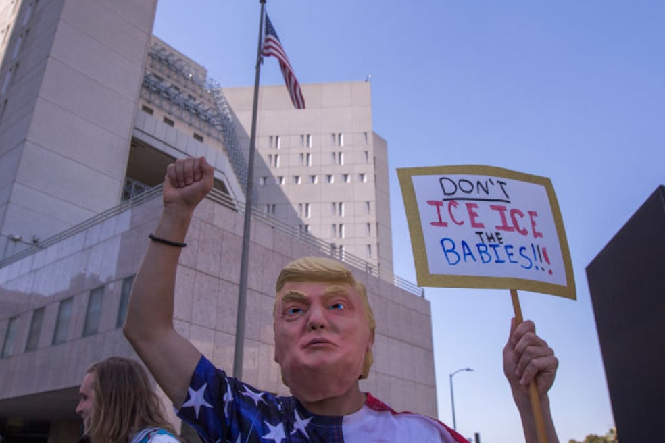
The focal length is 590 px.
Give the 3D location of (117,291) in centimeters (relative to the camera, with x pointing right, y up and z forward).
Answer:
(-632, -207, 1756)

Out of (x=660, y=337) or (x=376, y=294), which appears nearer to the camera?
(x=660, y=337)

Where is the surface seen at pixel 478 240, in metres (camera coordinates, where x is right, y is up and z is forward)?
(0.66, -0.09, 2.64)

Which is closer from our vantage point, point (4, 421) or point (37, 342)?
point (37, 342)

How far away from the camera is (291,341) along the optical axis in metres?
2.18

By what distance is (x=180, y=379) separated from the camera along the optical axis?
2104mm

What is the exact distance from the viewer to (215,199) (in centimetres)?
1961

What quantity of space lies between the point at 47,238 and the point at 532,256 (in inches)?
1033

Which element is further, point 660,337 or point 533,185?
point 660,337

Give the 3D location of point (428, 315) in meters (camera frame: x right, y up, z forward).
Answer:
(4.60, -4.50, 27.89)

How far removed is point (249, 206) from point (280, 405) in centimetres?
1250

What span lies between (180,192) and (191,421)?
0.86 m

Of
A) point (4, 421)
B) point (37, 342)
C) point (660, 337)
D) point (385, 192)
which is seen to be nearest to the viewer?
point (660, 337)

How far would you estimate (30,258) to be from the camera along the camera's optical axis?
72.4 ft

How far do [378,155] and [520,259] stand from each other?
5774cm

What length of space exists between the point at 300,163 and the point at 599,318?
50.9 meters

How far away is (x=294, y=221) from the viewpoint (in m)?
53.3

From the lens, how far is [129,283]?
57.3ft

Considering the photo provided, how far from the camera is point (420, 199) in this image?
107 inches

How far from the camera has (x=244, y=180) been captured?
4638 centimetres

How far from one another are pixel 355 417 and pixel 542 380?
677mm

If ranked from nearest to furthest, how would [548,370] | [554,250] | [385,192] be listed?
[548,370], [554,250], [385,192]

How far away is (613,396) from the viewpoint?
6.28m
